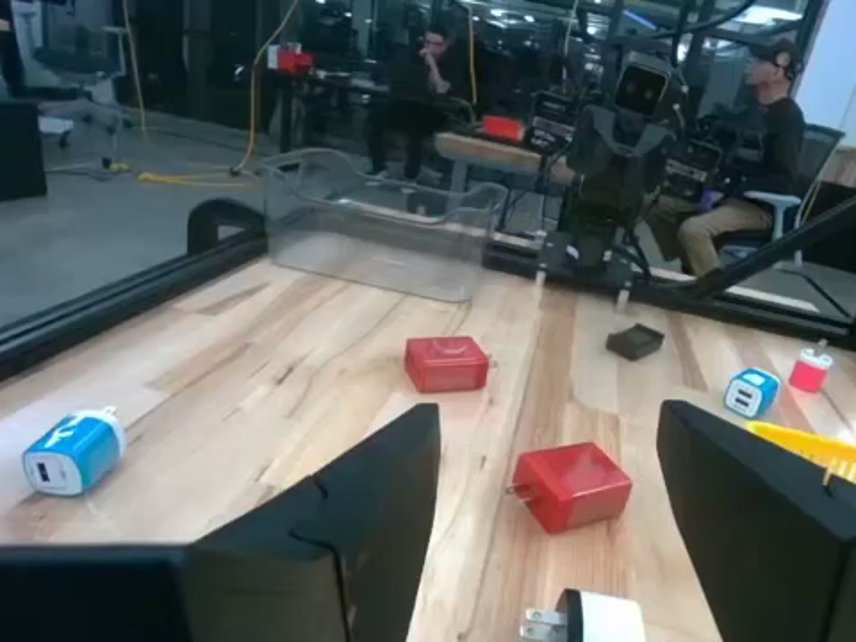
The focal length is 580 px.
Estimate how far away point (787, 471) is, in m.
0.074
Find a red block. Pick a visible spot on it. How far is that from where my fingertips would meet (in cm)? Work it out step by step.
Where the fingertips would meet: pixel (558, 428), depth ≈ 11.0 cm
Red block: pixel (569, 482), depth ≈ 34.1 cm
Ahead = object depth − fingertip depth = 34.1 − 11.0 = 23.1 cm
Right of the fingertips ≈ 2.8 cm
Down from the fingertips ≈ 7.2 cm
Total distance = √(ahead² + right² + down²) = √(23.1² + 2.8² + 7.2²) = 24.4 cm
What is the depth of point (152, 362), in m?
0.421
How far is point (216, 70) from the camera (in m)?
4.665
